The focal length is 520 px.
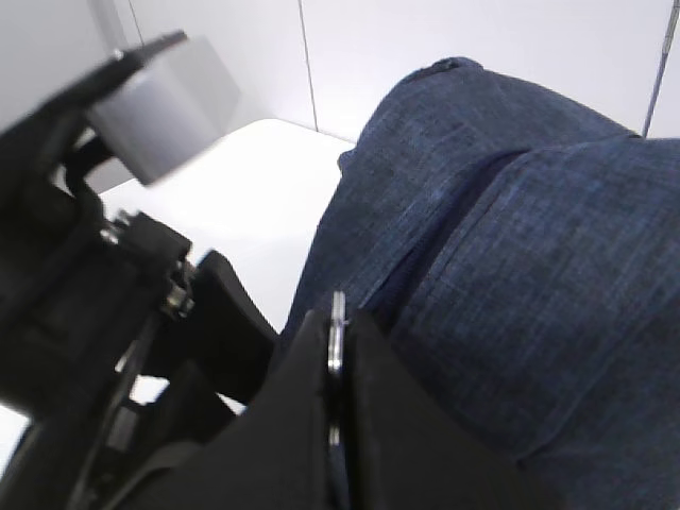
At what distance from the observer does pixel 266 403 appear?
0.269 feet

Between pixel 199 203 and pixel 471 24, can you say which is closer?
pixel 471 24

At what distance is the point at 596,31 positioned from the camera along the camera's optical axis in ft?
1.345

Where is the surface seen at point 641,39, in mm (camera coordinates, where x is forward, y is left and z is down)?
(392, -223, -146)

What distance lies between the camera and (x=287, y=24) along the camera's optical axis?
66.8 centimetres

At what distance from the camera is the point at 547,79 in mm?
459

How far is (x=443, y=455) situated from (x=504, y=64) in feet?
1.554

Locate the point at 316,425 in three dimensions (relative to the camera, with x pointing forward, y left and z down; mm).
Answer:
(75, 4, 27)

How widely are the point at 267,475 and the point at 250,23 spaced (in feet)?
2.415

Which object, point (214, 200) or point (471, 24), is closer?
point (471, 24)

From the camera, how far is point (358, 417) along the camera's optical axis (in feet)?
0.261

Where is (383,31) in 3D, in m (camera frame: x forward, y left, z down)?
(0.560, -0.043, -0.219)

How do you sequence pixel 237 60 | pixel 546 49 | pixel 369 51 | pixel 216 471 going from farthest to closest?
pixel 237 60 > pixel 369 51 > pixel 546 49 > pixel 216 471

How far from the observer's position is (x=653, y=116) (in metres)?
0.413

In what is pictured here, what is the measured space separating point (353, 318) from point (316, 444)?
4.7 cm

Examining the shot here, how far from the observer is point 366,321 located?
0.114m

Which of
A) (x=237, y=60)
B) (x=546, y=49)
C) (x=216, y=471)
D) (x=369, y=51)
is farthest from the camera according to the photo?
(x=237, y=60)

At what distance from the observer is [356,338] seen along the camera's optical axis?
104 millimetres

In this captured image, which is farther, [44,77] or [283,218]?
[44,77]

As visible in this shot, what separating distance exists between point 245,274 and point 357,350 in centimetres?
40.7

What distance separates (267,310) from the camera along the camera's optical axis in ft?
1.470

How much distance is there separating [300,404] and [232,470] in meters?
0.019

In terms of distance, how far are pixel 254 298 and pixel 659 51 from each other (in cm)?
37.4
